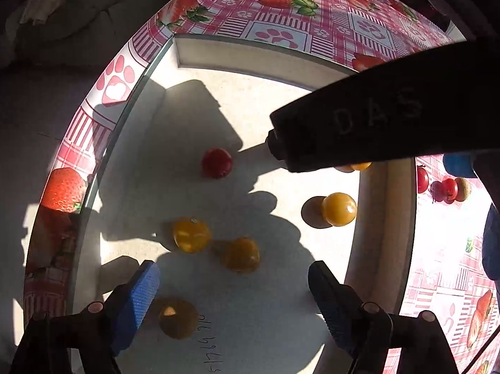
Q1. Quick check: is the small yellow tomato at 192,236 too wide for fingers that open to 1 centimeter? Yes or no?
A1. yes

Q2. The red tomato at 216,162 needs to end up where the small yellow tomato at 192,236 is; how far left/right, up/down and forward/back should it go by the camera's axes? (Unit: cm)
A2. 1 centimeter left / 5 centimeters down / 1 centimeter back

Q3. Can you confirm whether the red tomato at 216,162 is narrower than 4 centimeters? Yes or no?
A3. yes

